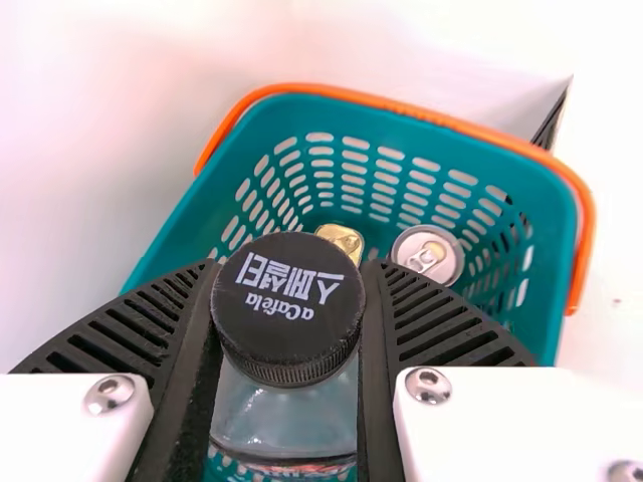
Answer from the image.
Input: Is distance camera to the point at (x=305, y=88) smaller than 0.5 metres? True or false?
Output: True.
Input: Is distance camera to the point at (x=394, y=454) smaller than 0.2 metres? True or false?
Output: True.
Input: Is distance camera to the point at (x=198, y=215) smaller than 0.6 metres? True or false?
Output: True.
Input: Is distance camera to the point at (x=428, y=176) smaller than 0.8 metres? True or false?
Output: True.
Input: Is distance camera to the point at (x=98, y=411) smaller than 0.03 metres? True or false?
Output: False.
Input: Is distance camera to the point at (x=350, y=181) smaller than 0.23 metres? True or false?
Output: False.
